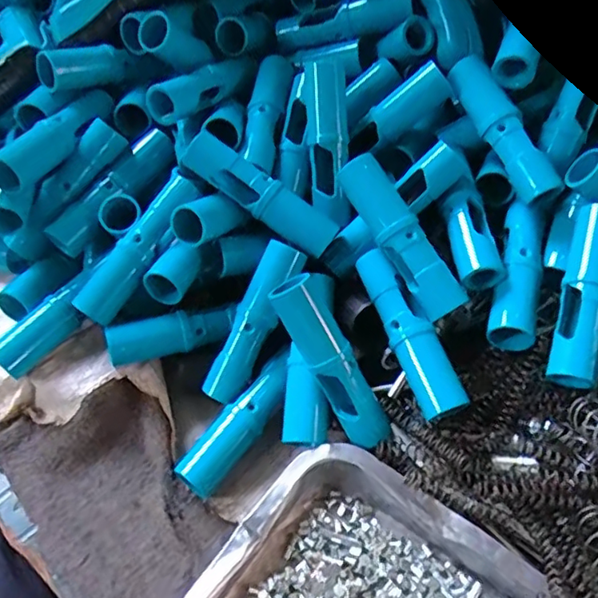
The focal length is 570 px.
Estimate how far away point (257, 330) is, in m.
0.40
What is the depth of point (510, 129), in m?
0.40
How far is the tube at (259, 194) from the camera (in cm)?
41.2
